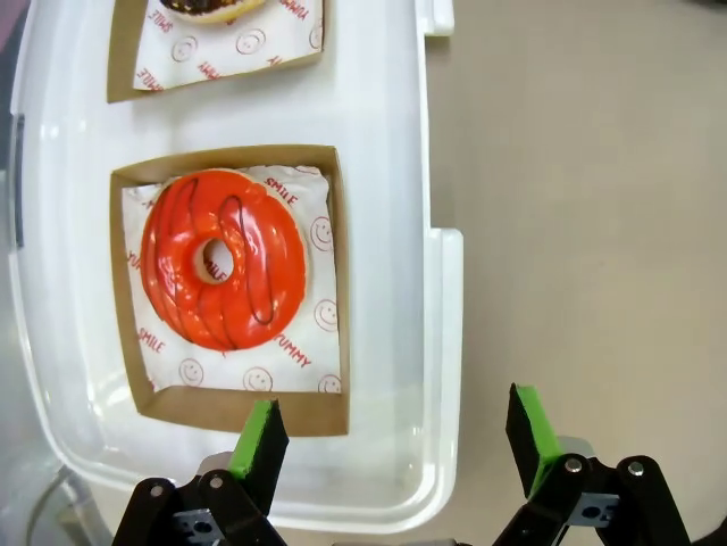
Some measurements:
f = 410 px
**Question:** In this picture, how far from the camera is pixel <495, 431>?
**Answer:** From the lens, pixel <495, 431> is about 9.0 inches away.

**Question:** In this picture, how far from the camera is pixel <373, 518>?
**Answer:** From the lens, pixel <373, 518> is about 8.7 inches away.

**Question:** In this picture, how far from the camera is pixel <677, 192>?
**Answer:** From the lens, pixel <677, 192> is about 7.8 inches away.

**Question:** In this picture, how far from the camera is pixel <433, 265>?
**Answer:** From the lens, pixel <433, 265> is about 7.7 inches away.

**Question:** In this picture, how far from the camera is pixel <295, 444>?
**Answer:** From the lens, pixel <295, 444> is about 9.5 inches away.

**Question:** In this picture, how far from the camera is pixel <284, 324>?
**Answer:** From the lens, pixel <284, 324> is about 7.8 inches away.

